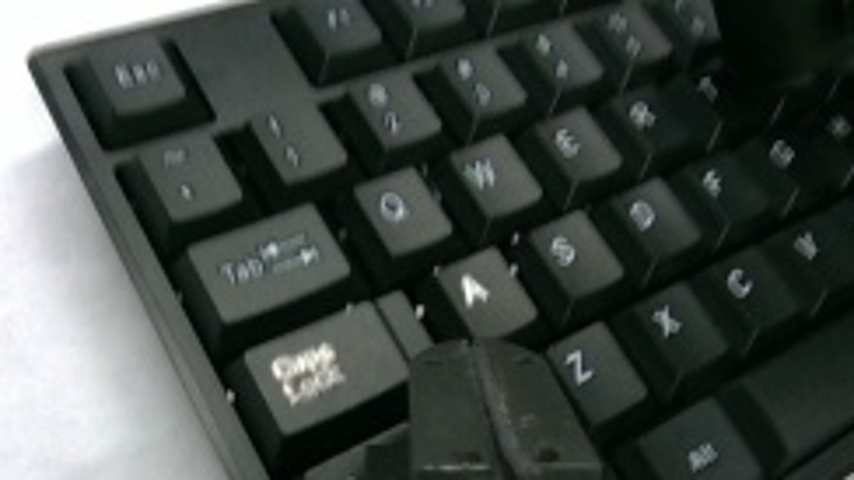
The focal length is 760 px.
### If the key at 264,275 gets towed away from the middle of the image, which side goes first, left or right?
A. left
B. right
A

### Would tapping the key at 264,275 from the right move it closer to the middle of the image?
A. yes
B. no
B

